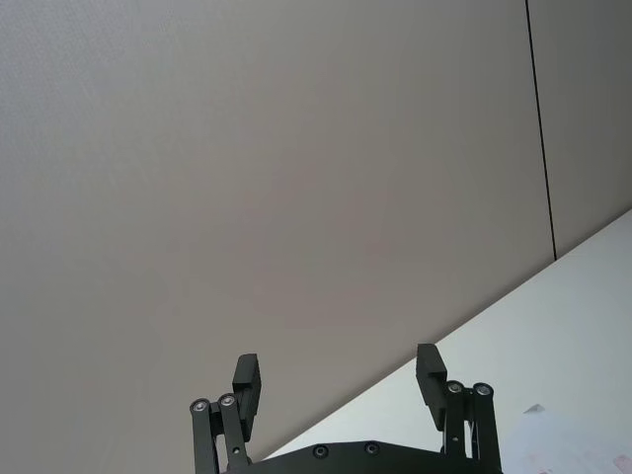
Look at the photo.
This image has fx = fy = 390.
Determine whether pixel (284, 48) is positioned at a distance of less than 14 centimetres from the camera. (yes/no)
No.

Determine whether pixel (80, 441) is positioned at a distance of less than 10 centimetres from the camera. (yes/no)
No.

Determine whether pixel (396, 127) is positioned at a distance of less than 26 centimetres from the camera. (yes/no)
No.

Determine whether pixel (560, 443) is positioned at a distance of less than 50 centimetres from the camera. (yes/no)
Yes.

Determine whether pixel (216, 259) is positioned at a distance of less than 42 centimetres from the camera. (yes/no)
Yes.

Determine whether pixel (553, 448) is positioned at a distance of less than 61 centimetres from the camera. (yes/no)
Yes.

